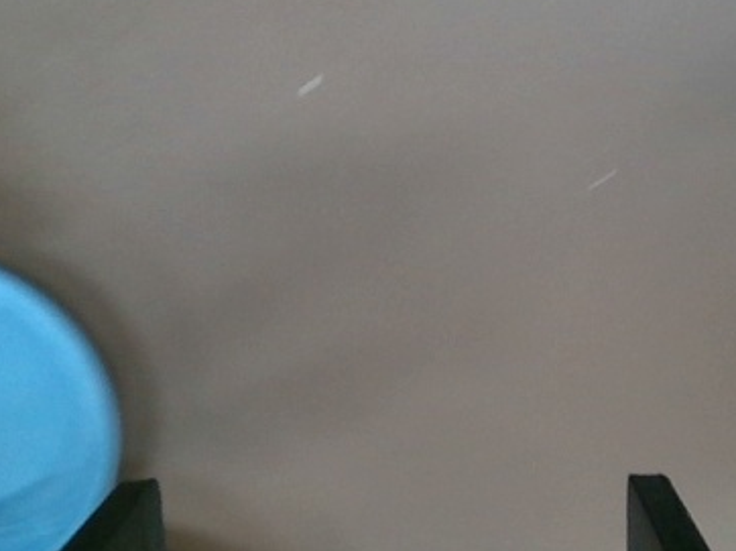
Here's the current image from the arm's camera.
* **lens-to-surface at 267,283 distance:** 17 inches.
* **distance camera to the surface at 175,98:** 16 inches.
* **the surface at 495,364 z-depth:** 17 inches.
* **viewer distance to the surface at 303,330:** 18 inches.
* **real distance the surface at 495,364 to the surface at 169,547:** 9 inches.
